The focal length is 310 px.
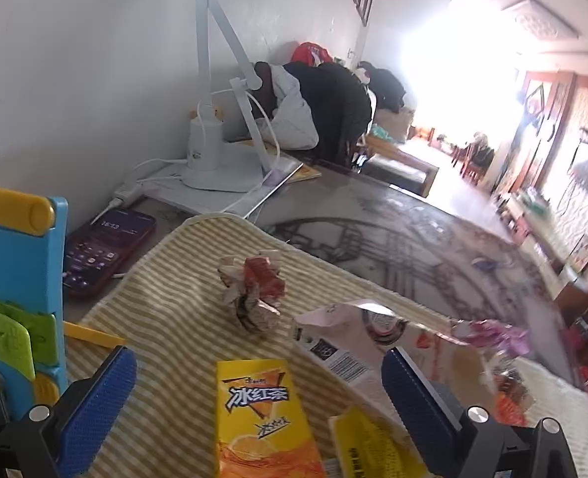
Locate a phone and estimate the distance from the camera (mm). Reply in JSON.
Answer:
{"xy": [108, 247], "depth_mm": 313}

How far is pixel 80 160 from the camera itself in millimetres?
316

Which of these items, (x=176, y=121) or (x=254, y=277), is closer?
(x=254, y=277)

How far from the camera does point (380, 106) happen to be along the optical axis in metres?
2.991

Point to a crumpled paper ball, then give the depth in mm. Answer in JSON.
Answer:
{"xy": [252, 292], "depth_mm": 276}

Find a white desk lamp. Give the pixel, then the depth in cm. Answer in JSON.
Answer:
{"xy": [210, 145], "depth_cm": 47.1}

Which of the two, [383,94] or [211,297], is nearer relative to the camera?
[211,297]

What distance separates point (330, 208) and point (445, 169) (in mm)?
4441

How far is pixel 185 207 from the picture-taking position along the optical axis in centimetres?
42.9

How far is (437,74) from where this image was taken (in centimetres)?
380.8

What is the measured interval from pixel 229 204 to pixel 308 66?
574 millimetres

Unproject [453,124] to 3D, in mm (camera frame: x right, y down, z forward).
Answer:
(2605, -1872, 4198)

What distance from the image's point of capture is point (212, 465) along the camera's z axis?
0.557 ft

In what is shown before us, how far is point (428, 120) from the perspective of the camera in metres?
4.308

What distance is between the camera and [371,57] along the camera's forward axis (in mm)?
3025

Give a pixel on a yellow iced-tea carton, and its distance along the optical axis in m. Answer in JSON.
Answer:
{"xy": [267, 433], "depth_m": 0.149}

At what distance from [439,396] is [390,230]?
0.481 meters

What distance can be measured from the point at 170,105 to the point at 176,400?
449 mm

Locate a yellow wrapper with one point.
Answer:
(378,473)

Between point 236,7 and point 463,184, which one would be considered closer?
point 236,7

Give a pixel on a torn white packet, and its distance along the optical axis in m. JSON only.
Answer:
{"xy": [354, 344], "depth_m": 0.202}

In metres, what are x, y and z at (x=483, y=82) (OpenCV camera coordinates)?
(3.004, -2.467, 3.615)

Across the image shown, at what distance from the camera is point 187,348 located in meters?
0.246
